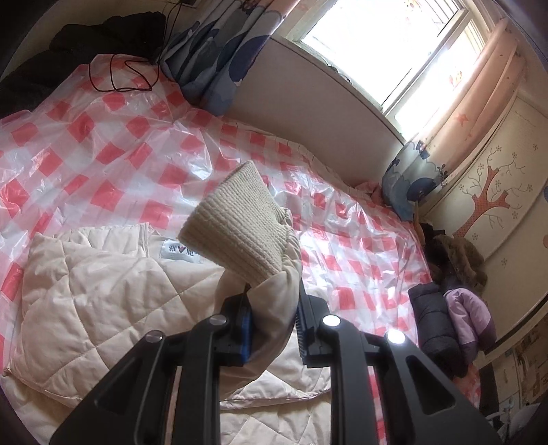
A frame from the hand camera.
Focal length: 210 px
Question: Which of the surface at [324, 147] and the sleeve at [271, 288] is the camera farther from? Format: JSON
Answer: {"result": "surface at [324, 147]"}

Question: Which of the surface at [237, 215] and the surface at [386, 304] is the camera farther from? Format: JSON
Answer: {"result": "surface at [386, 304]"}

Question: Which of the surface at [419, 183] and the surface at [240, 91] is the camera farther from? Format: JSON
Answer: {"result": "surface at [419, 183]"}

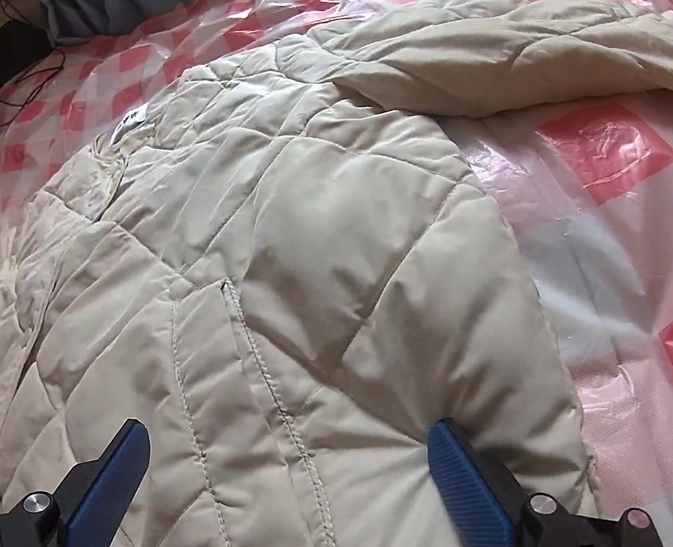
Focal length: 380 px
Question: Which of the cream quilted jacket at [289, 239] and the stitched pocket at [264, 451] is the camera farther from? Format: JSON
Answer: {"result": "cream quilted jacket"}

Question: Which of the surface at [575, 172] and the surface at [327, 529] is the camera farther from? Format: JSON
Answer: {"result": "surface at [575, 172]"}

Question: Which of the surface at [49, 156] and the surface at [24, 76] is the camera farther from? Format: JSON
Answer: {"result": "surface at [24, 76]"}

